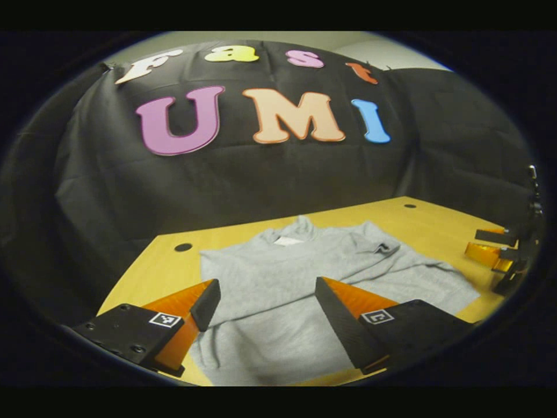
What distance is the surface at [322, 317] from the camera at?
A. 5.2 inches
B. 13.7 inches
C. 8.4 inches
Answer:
C. 8.4 inches
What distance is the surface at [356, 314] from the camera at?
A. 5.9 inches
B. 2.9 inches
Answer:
B. 2.9 inches
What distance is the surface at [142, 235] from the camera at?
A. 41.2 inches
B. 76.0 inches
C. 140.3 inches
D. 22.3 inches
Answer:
D. 22.3 inches
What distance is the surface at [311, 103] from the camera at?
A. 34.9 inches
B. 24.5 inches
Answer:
B. 24.5 inches
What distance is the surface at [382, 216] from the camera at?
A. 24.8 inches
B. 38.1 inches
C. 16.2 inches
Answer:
A. 24.8 inches
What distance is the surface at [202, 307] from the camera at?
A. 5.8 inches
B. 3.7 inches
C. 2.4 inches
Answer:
B. 3.7 inches
